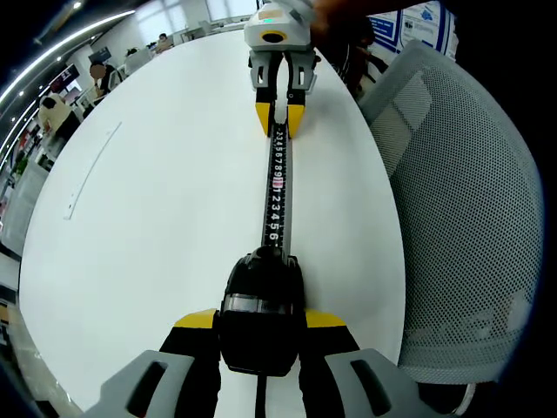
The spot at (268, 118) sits 8.7 in from the camera.
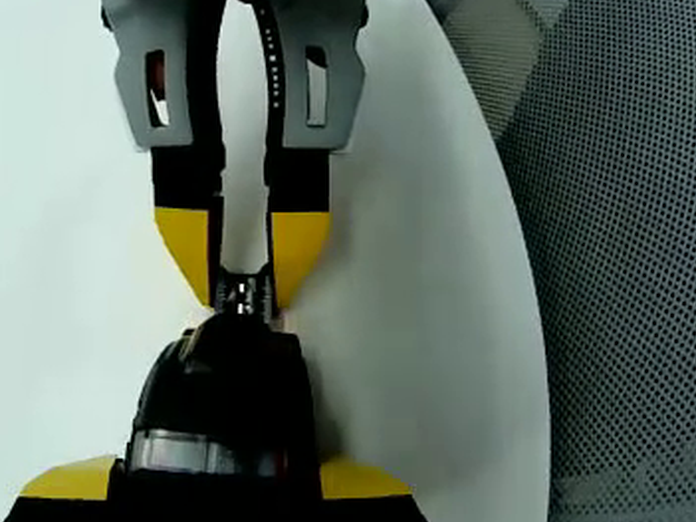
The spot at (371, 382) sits 6.9 in from the camera.
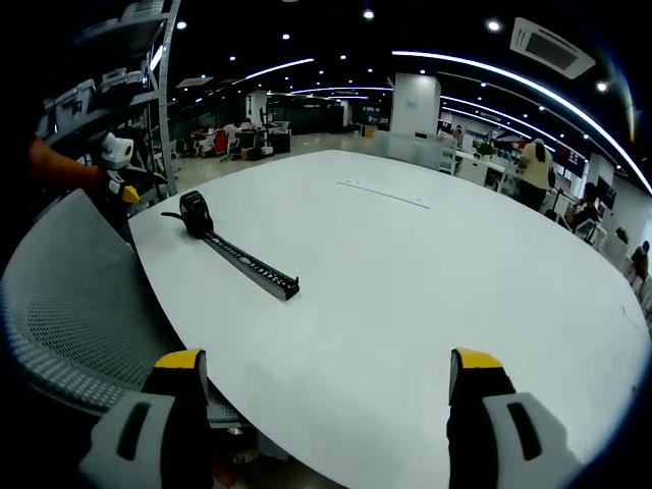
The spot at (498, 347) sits 7.6 in from the camera.
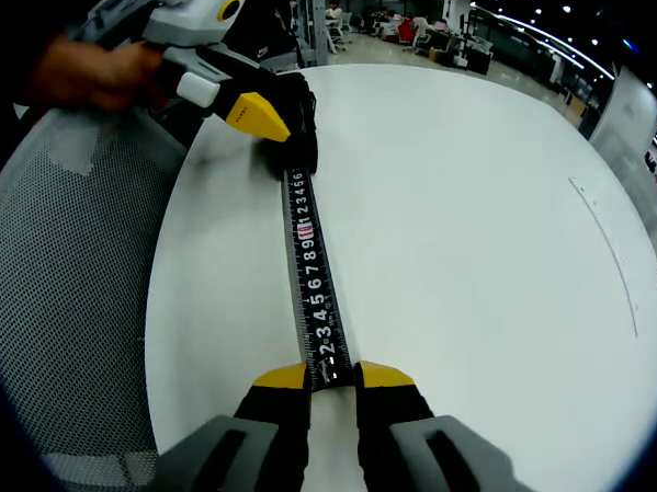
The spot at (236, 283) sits 6.1 in from the camera.
